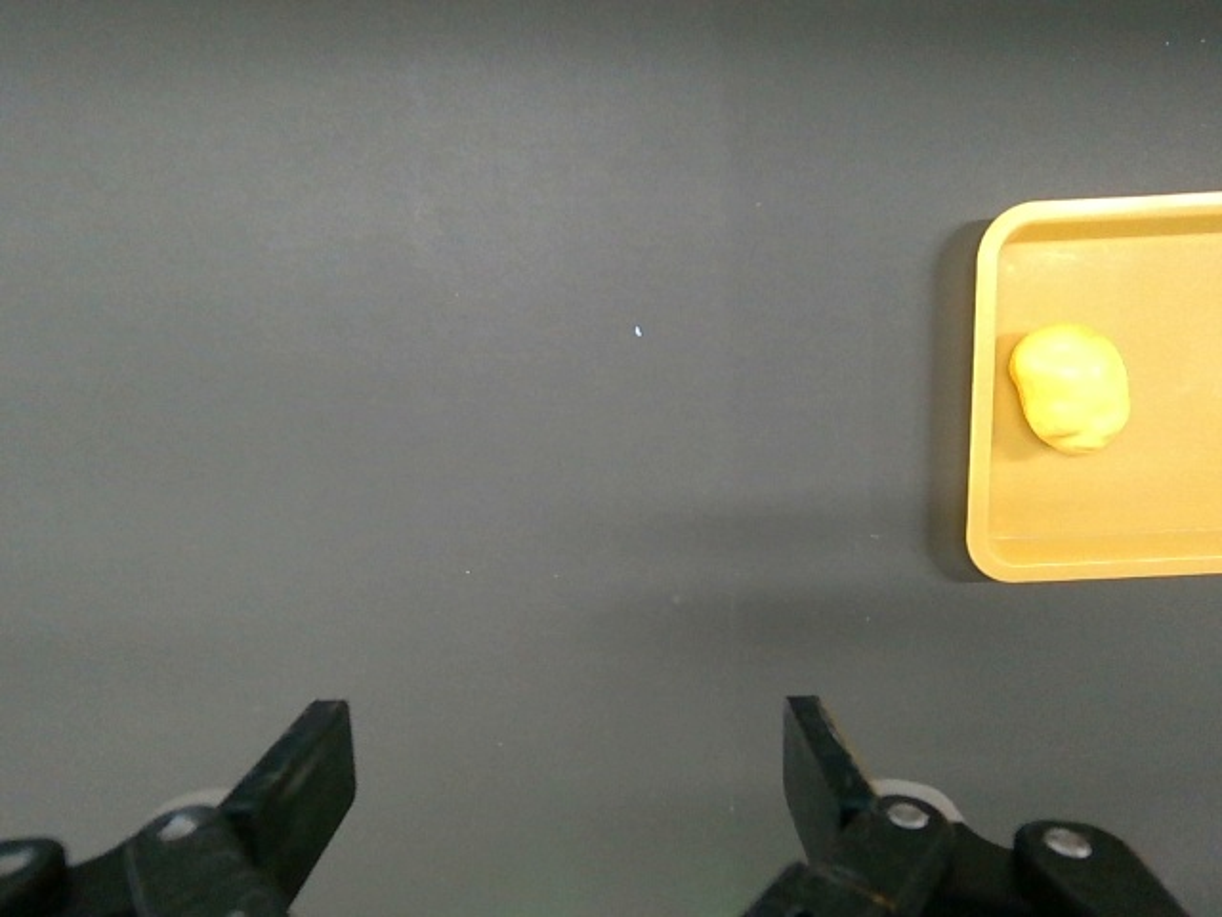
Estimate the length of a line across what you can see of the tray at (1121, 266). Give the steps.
Real size ≈ 26.0 cm
Opposite edges: (1094, 199), (1094, 577)
Apparent size = 577 − 199 = 378 px
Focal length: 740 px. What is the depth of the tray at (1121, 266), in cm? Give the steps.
Distance from the camera = focal length × real size ÷ apparent size = 740 × 26.0 ÷ 378 = 50.9 cm
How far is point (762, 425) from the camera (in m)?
0.55
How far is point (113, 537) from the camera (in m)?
0.57
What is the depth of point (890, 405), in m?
0.54
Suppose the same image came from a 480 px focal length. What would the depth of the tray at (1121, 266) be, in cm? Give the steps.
Distance from the camera = focal length × real size ÷ apparent size = 480 × 26.0 ÷ 378 = 33.0 cm
